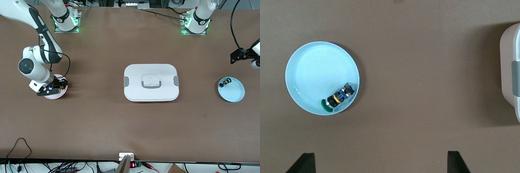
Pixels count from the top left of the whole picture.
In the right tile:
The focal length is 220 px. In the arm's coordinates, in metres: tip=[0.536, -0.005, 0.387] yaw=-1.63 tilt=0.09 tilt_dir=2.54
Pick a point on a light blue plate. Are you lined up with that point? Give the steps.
Light blue plate: at (315, 70)
Going straight down, the gripper lands at: (400, 70)
Gap right in the picture: about -0.215 m
Gap up in the picture: about 0.002 m
Picture right, in the arm's axes = (cos(yaw), sin(yaw)) = (cos(-1.63), sin(-1.63)) = (-0.059, -0.998)
Picture up, in the arm's axes = (-sin(yaw), cos(yaw)) = (0.998, -0.059)
Move = gap right * picture right + gap up * picture up = -0.215 * (-0.059, -0.998) + 0.002 * (0.998, -0.059) = (0.015, 0.214) m
Goal = tip + move = (0.536, -0.005) + (0.015, 0.214) = (0.551, 0.209) m
Distance to move = sqrt(0.015^2 + 0.214^2) = 0.215 m
Lined up (within 0.02 m)? 0.215 >= 0.02, so no
